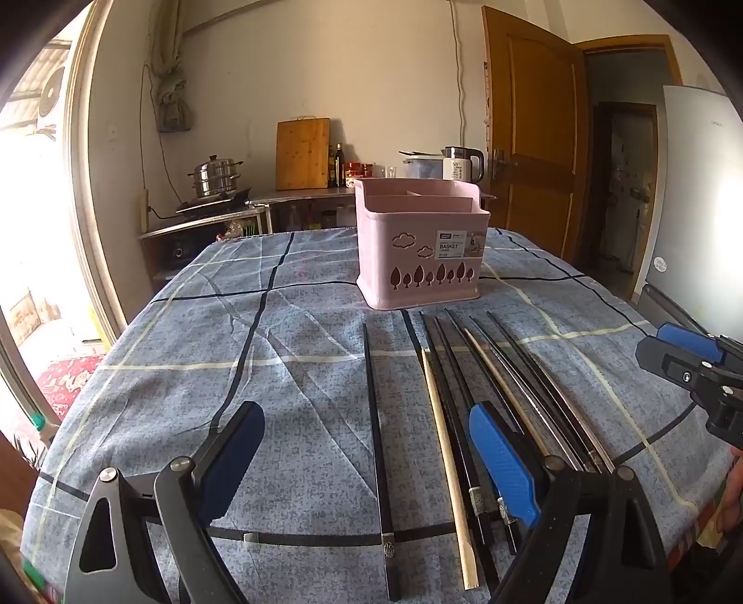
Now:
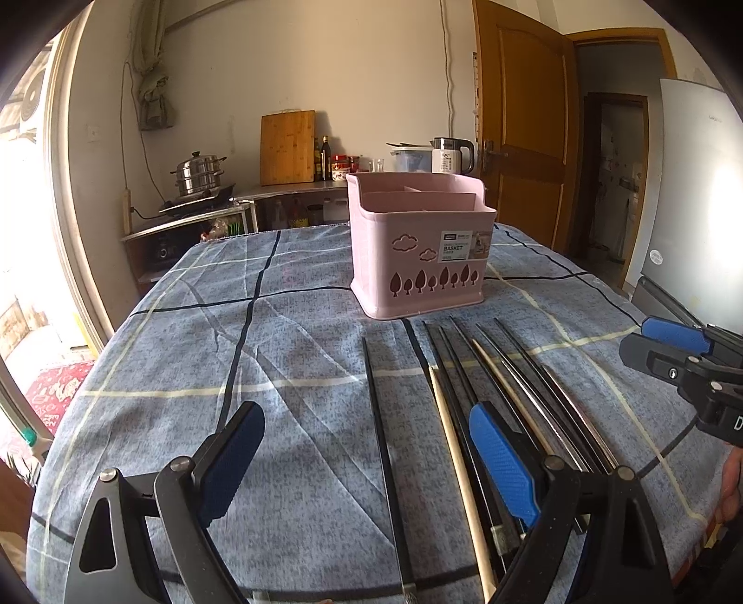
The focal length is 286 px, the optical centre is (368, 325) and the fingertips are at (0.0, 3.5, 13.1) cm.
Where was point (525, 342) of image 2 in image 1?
[515, 333]
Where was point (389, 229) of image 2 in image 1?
[389, 227]
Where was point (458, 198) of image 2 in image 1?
[456, 201]
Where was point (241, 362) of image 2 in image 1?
[254, 341]
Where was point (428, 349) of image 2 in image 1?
[422, 335]
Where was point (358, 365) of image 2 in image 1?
[358, 346]
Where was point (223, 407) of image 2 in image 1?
[235, 378]
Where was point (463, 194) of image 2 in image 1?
[461, 198]
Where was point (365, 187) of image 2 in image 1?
[369, 191]
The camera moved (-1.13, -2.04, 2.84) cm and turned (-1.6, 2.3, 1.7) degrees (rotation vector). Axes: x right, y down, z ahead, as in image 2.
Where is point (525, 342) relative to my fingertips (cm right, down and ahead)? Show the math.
Same point in image 1: (515, 333)
Lens distortion: too large to triangulate
Depth ≈ 25.0 cm
Right of the camera ≈ 15.5 cm
Down from the camera ≈ 1.7 cm
From the fingertips = (right, down, depth) − fingertips = (15.5, 1.7, 25.0) − (0.0, 3.5, 13.1) = (15.5, -1.8, 11.9) cm
Would the fingertips close on that exact spot? no
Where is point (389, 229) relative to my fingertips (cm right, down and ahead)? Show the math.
Same point in image 1: (389, 227)
Lens distortion: small
Corrected for the turn = (389, 227) rotated by (1.6, -2.3, -1.7) degrees = (375, 218)
Parallax in x = 375 − 389 = -14 px
Pixels from centre = 375 − 368 = 7 px
Depth = (focal length × move right − pixels from centre × move ahead) / parallax = (286 × (-1.13) − 7 × 2.84) / (-14) = (-323.18 − 19.88) / (-14) = -343.06 / (-14) = 24.5 cm
Right of the camera ≈ 1.9 cm
Down from the camera ≈ -8.5 cm
From the fingertips = (right, down, depth) − fingertips = (1.9, -8.5, 24.5) − (0.0, 3.5, 13.1) = (1.9, -12.0, 11.4) cm
Would the fingertips close on that exact spot? no
